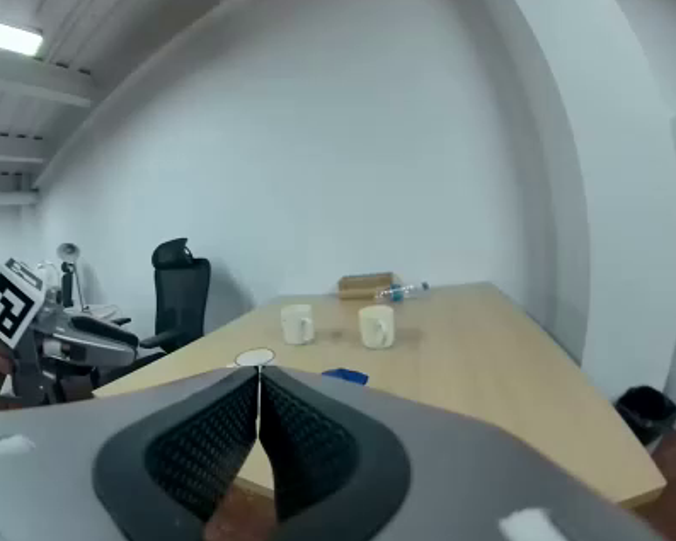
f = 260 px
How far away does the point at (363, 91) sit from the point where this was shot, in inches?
41.1 in
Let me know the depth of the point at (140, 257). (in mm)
1631 mm
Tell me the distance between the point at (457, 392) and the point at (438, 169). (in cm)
89.7 cm
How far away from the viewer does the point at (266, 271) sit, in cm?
136.7 cm
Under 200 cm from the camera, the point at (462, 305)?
yes
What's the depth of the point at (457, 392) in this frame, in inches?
18.0 in
